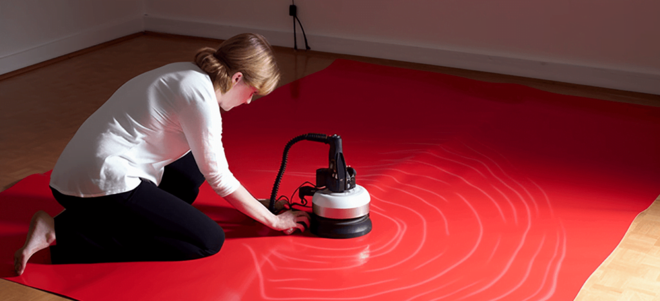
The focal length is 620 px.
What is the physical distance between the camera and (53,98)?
3.87m

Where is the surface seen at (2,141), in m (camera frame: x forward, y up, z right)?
(3.16, 0.05, -1.67)

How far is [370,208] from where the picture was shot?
8.02 feet

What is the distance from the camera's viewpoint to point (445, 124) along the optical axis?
11.1 feet

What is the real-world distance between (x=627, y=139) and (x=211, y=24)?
11.9ft

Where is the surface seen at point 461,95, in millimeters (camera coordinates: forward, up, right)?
(3918, 349, 831)

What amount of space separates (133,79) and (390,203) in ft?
3.58

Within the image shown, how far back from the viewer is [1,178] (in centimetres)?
270

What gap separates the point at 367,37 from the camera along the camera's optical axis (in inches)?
193

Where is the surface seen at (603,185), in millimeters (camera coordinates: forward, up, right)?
(2662, -149, 1172)

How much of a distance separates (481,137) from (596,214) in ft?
2.95

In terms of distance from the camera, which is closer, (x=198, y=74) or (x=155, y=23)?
(x=198, y=74)

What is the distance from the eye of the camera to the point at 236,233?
7.41ft

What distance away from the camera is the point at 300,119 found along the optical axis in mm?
3473

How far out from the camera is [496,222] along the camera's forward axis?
2344mm

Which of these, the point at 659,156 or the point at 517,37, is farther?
the point at 517,37

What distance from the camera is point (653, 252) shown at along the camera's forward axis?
2.14 meters

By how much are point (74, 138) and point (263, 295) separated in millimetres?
783

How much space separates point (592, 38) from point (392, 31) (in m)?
1.43

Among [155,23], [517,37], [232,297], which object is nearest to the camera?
[232,297]

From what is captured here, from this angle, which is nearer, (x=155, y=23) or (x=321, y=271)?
(x=321, y=271)

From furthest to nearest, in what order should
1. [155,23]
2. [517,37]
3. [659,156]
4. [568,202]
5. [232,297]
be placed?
[155,23], [517,37], [659,156], [568,202], [232,297]

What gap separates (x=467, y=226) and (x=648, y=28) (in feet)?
8.17
